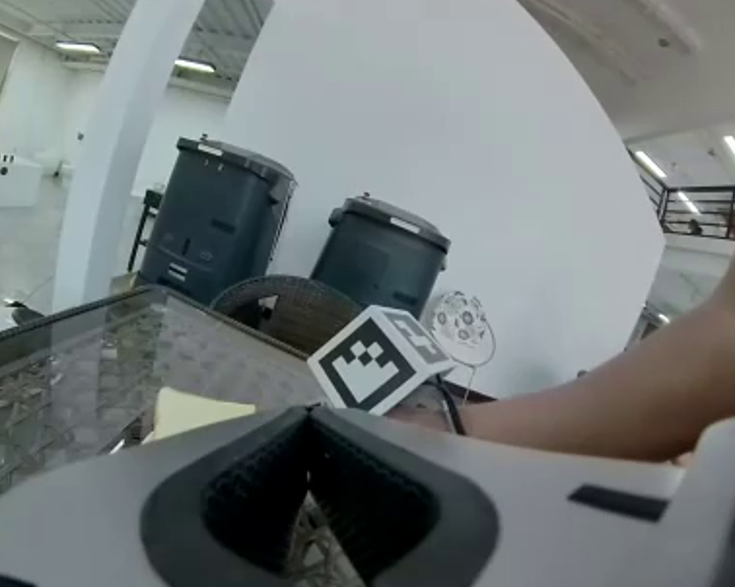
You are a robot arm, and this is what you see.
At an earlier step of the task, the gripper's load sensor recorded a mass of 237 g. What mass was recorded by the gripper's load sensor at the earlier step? 237 g
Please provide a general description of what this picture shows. A dark gripper in the foreground faces a glass-topped table, a cube with black-and-white markers and a person's arm, with two large dark lidded bins standing before a white wall.
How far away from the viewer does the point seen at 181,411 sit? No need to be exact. 26 centimeters
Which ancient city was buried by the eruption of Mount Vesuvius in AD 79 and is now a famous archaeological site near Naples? Pompeii
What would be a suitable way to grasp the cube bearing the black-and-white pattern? Gently, by two opposite faces.
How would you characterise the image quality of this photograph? The image is somewhat soft and shows noticeable wide-angle distortion.
